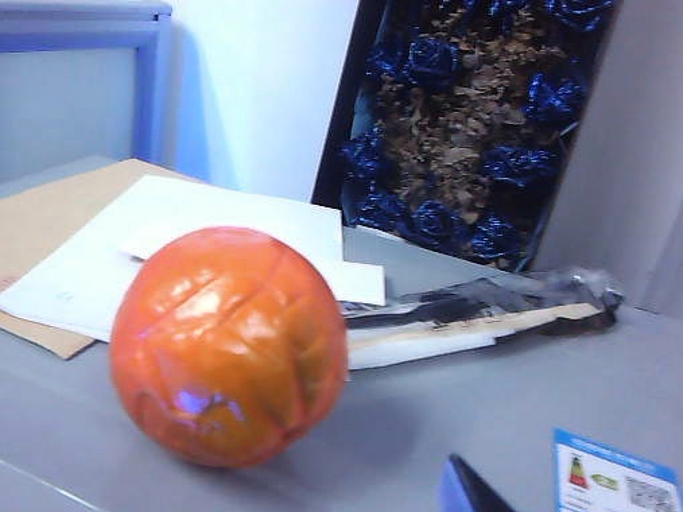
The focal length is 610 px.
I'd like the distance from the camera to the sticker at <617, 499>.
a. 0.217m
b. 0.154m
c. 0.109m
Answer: a
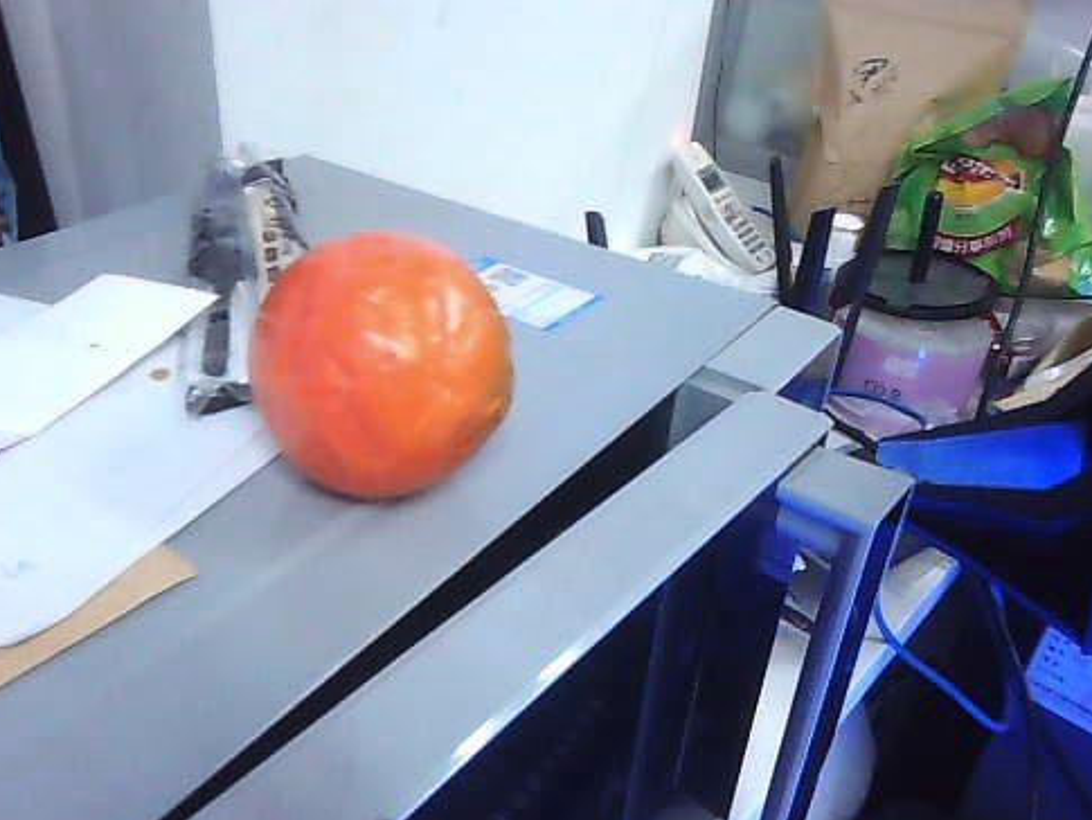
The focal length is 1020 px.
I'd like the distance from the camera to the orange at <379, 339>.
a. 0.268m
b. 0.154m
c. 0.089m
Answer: a
